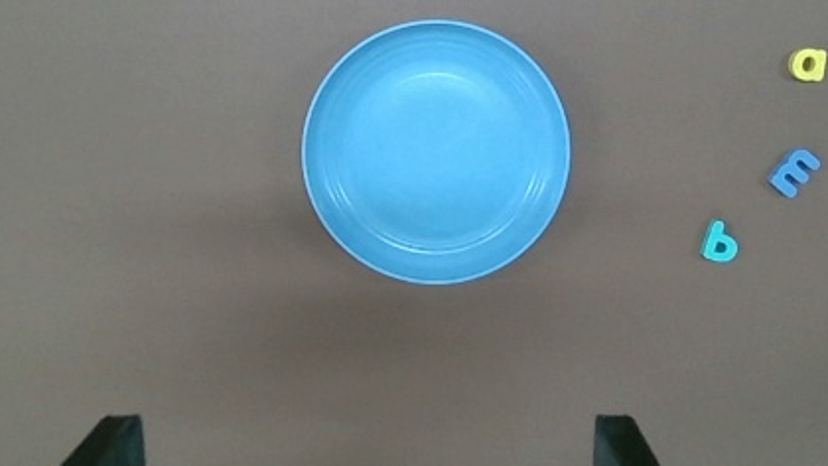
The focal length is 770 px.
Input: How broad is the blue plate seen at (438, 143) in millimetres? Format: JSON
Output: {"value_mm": 196}
